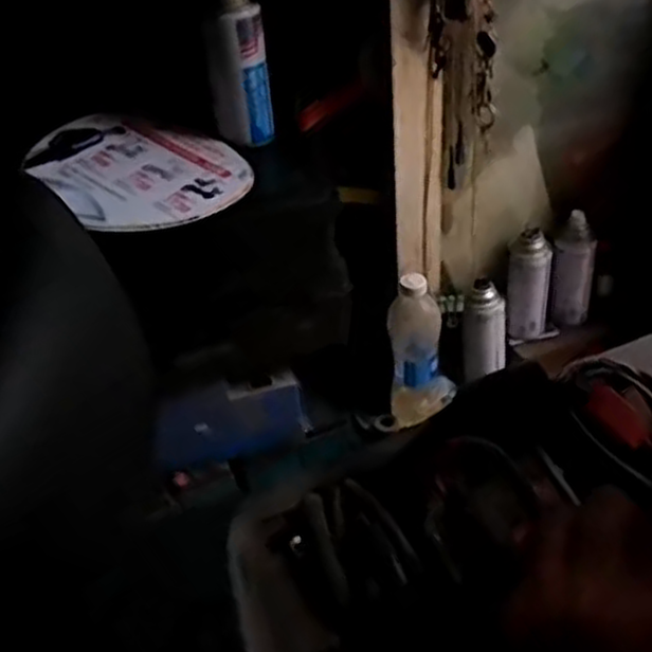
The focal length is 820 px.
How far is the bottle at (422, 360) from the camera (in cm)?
104.4
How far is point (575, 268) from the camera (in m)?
1.128
